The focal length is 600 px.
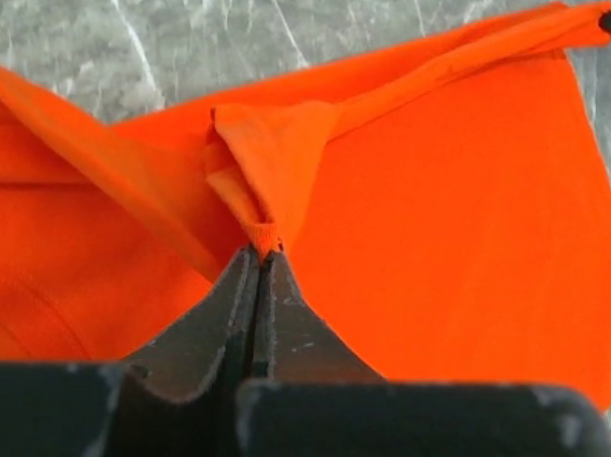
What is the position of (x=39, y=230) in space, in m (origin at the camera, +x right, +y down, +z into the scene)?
(-0.125, 0.001, 0.279)

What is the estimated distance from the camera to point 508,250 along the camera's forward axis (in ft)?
1.617

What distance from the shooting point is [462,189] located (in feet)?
1.537

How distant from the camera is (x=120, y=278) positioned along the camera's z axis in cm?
29.6

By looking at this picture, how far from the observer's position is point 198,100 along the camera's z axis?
1.111 ft

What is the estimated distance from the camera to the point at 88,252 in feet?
0.950

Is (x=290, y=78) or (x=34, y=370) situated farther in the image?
(x=290, y=78)

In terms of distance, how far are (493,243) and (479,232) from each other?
0.060ft

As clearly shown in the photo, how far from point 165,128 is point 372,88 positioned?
160 millimetres

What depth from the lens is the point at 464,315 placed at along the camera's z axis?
0.450m

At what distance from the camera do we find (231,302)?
4.21 inches

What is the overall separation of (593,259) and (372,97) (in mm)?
299

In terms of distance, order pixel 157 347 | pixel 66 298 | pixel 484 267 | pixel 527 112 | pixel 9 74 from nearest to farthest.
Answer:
pixel 157 347 < pixel 9 74 < pixel 66 298 < pixel 484 267 < pixel 527 112

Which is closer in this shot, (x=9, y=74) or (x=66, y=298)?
(x=9, y=74)

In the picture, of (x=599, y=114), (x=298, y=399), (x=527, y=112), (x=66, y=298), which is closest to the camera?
(x=298, y=399)

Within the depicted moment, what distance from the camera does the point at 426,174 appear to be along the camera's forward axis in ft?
1.463

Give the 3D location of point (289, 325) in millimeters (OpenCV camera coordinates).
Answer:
(-3, 15, 97)

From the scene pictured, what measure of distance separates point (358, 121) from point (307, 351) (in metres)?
0.333

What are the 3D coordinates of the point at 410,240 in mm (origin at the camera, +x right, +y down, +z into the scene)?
(74, 8, 426)

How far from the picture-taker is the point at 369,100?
0.398 metres

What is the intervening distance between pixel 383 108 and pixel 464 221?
11.4 centimetres

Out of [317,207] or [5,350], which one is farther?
[317,207]

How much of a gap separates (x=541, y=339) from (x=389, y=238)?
0.181 metres
